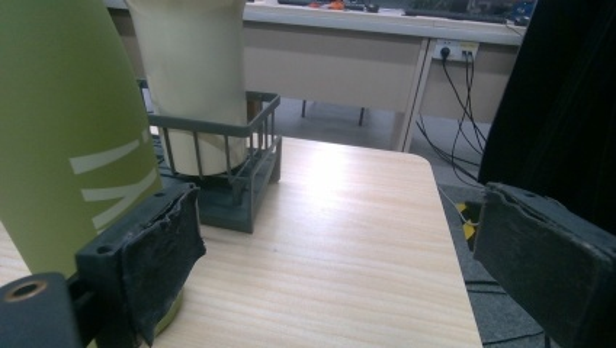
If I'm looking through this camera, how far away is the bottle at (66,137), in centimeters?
12.4 centimeters
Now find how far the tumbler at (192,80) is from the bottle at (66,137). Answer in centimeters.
12.7 centimeters
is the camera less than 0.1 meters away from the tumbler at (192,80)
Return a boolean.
false
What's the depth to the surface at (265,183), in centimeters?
32.0 centimeters
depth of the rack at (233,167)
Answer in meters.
0.287 meters
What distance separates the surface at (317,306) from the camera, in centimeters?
22.9 centimeters
